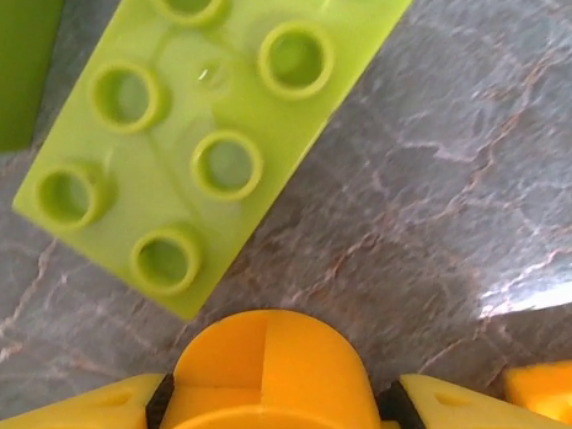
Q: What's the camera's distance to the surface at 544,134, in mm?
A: It's 83 mm away.
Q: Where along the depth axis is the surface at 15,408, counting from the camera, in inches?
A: Depth: 3.9 in.
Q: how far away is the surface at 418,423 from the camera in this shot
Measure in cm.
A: I'd say 7.6 cm.
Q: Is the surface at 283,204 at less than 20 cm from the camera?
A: yes
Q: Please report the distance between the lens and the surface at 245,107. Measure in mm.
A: Looks like 65 mm.
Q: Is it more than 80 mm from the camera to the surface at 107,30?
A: no
